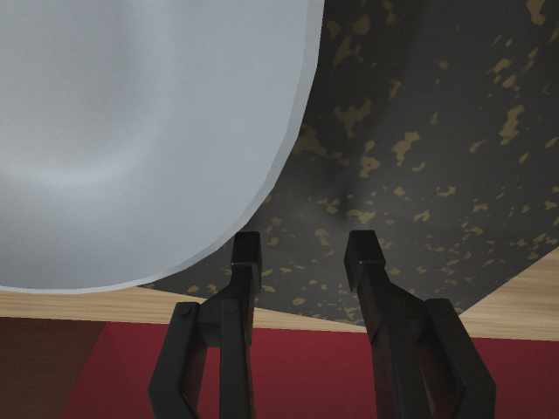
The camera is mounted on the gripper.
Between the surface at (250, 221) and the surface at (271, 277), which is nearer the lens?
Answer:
The surface at (250, 221)
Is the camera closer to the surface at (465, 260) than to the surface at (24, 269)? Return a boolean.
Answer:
False
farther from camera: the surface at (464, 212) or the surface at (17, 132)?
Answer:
The surface at (464, 212)
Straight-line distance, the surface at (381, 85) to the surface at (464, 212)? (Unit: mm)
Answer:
77 mm
